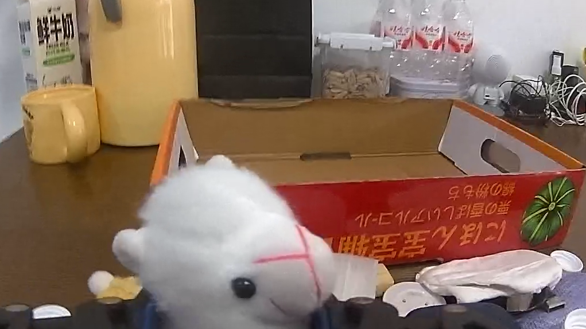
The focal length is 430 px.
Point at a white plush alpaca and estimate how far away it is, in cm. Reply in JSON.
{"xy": [235, 275], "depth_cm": 10.8}
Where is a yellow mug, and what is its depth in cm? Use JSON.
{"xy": [60, 118], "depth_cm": 44.8}
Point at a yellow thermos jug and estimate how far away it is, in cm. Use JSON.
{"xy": [140, 7], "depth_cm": 45.9}
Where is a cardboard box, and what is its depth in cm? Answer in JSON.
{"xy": [503, 195], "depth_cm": 25.5}
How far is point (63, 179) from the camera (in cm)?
43.1
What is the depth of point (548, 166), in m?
0.31
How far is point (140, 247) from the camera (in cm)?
12.1
